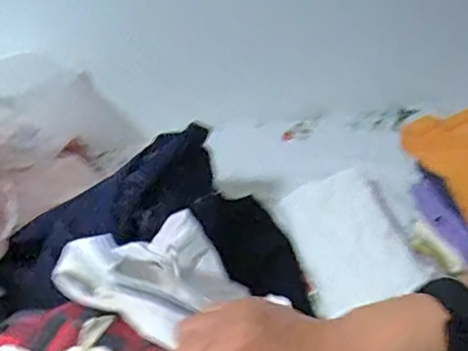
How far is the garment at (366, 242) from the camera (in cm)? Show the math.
Edge pixels: (329, 176), (380, 300)
Actual size ≈ 19.0 cm
Size in pixels = √((380 - 329)² + (300 - 176)²) = 134 px
Focal length ≈ 530 px
Depth = focal length · actual size / size in pixels = 530 · 19.0 / 134 = 75.1 cm
